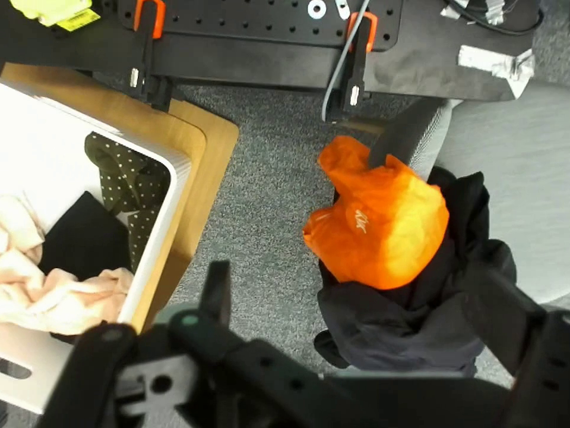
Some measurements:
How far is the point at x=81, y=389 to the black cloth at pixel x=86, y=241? 60.1cm
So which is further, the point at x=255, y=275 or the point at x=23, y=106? the point at x=255, y=275
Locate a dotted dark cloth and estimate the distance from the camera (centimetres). x=128, y=178, 55.4cm
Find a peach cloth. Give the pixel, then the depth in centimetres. x=21, y=261, 60.3cm
